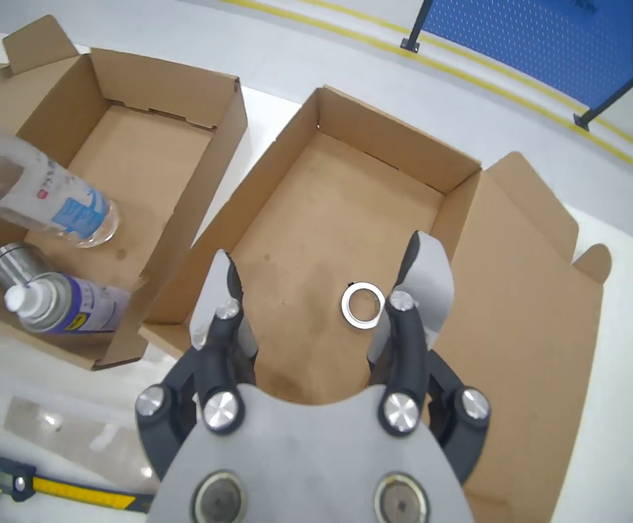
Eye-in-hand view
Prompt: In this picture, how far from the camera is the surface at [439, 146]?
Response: 26.3cm

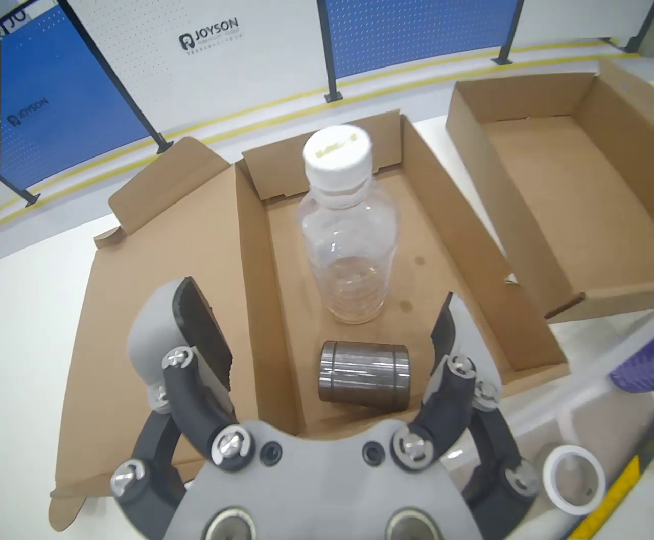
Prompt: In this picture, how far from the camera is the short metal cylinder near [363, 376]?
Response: 18.6cm

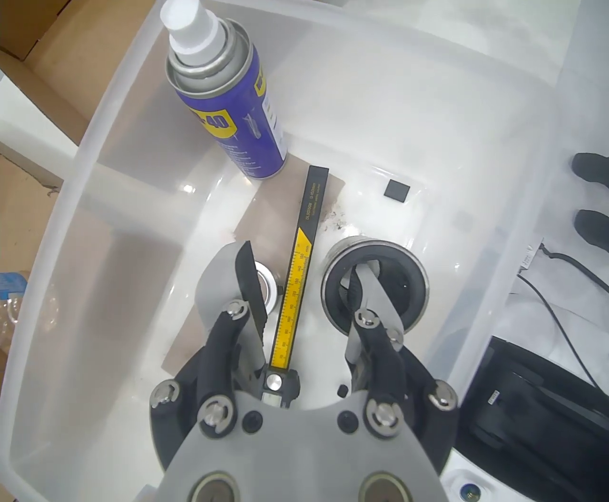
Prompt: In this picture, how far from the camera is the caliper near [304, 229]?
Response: 17.9cm

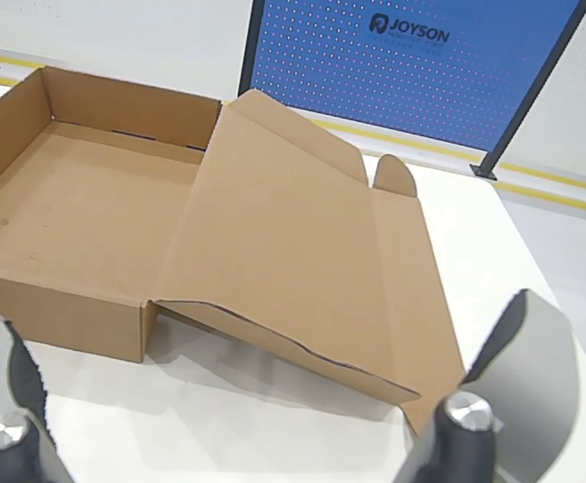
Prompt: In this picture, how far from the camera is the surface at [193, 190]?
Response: 35.9cm

